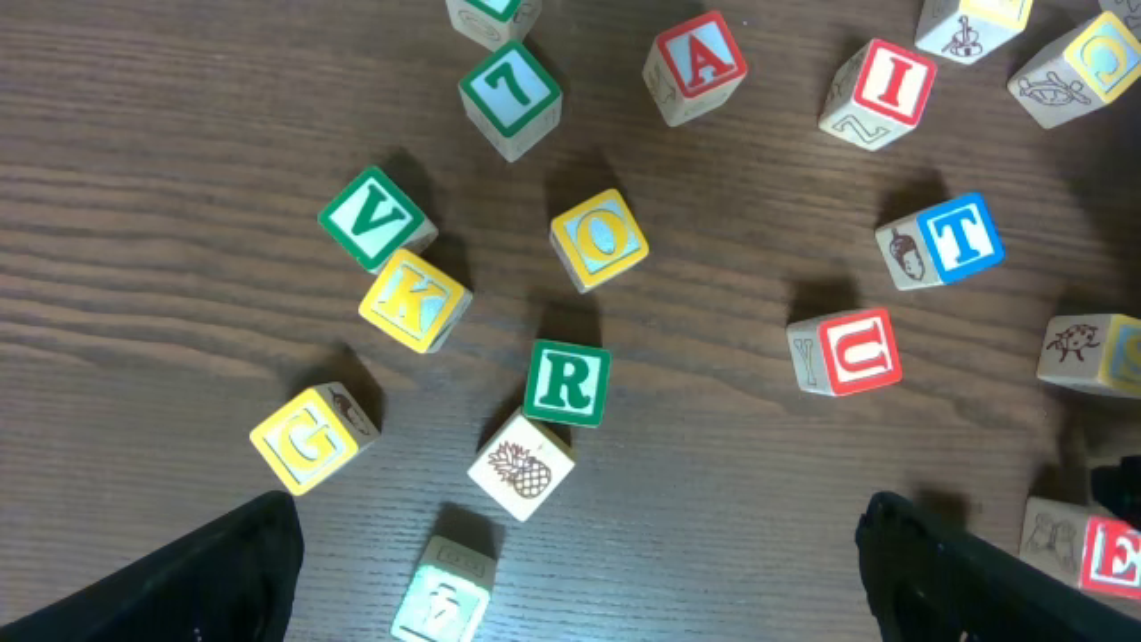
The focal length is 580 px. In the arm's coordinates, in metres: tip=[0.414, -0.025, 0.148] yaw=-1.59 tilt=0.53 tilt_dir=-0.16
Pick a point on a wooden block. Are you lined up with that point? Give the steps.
Wooden block: pixel (318, 430)
Where the gripper would land: (545, 433)
Gap right in the picture ≈ -0.085 m
Gap up in the picture ≈ 0.000 m
Picture right, in the arm's axes = (cos(yaw), sin(yaw)) = (cos(-1.59), sin(-1.59)) = (-0.019, -1.000)
Picture up, in the arm's axes = (-sin(yaw), cos(yaw)) = (1.000, -0.019)
Move = gap right * picture right + gap up * picture up = -0.085 * (-0.019, -1.000) + 0.000 * (1.000, -0.019) = (0.002, 0.085) m
New position = tip + move = (0.414, -0.025) + (0.002, 0.085) = (0.416, 0.060) m
Length of the move = sqrt(0.002^2 + 0.085^2) = 0.085 m
Lined up (within 0.02 m)? 0.085 >= 0.02, so no
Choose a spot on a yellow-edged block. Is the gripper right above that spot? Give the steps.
Yellow-edged block: pixel (599, 243)
Where the gripper would land: (545, 433)
Gap right in the picture ≈ 0.020 m
Gap up in the picture ≈ 0.072 m
Picture right, in the arm's axes = (cos(yaw), sin(yaw)) = (cos(-1.59), sin(-1.59)) = (-0.019, -1.000)
Picture up, in the arm's axes = (-sin(yaw), cos(yaw)) = (1.000, -0.019)
Move = gap right * picture right + gap up * picture up = 0.020 * (-0.019, -1.000) + 0.072 * (1.000, -0.019) = (0.072, -0.021) m
New position = tip + move = (0.414, -0.025) + (0.072, -0.021) = (0.486, -0.046) m
Length of the move = sqrt(0.072^2 + (-0.021)^2) = 0.075 m
Lined up (within 0.02 m)? 0.075 >= 0.02, so no
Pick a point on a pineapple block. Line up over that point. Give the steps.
Pineapple block: pixel (525, 460)
Where the gripper would land: (545, 433)
Gap right in the picture ≈ -0.008 m
Gap up in the picture ≈ -0.011 m
Picture right, in the arm's axes = (cos(yaw), sin(yaw)) = (cos(-1.59), sin(-1.59)) = (-0.019, -1.000)
Picture up, in the arm's axes = (-sin(yaw), cos(yaw)) = (1.000, -0.019)
Move = gap right * picture right + gap up * picture up = -0.008 * (-0.019, -1.000) + (-0.011) * (1.000, -0.019) = (-0.011, 0.008) m
New position = tip + move = (0.414, -0.025) + (-0.011, 0.008) = (0.403, -0.017) m
Length of the move = sqrt((-0.011)^2 + 0.008^2) = 0.014 m
Lined up already (within 0.02 m)? 0.014 < 0.02, so yes
